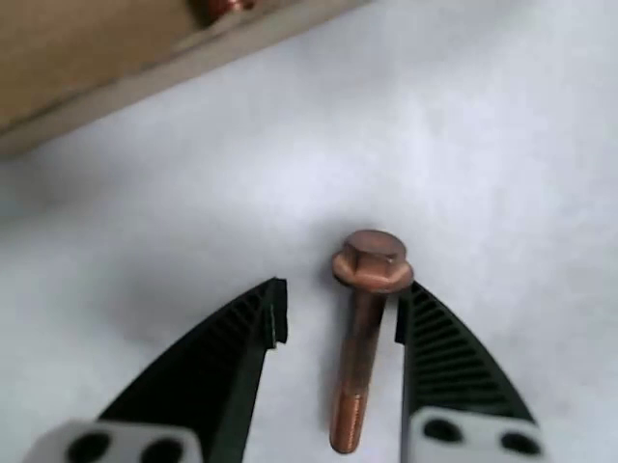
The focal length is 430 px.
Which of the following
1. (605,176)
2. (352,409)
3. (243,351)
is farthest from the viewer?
(352,409)

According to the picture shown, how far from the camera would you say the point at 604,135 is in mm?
122

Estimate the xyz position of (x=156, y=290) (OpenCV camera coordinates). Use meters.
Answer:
(-0.049, 0.019, 0.140)

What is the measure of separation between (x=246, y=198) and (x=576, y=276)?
0.347 ft

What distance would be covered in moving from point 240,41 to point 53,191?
0.07m

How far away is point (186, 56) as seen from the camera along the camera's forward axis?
0.10 m

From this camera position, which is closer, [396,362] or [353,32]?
[353,32]

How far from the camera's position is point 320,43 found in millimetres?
115

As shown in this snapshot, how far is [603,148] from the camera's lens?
0.405 ft

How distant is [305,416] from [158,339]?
59 mm

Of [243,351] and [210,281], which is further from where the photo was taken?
[210,281]

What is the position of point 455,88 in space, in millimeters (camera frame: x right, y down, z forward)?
(40, -39, 119)

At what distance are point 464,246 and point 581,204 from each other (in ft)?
0.12

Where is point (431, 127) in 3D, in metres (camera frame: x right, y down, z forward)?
(0.034, -0.029, 0.122)

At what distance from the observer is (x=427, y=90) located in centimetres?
11.9

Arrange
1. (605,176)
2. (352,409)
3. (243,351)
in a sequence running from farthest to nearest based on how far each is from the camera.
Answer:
(352,409) → (605,176) → (243,351)

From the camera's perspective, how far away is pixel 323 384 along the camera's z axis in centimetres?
15.4

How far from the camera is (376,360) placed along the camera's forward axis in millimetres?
152

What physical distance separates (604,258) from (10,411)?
0.679ft

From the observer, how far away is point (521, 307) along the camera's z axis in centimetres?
14.2

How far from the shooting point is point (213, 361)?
0.323ft

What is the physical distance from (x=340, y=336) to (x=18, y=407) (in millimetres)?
117
